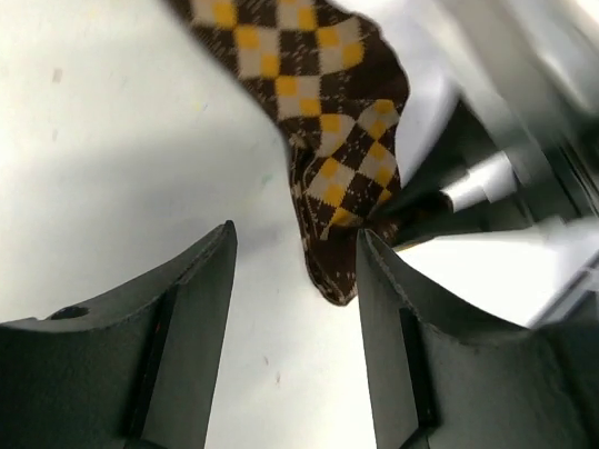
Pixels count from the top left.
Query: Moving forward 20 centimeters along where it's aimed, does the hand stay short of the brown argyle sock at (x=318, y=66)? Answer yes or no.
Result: no
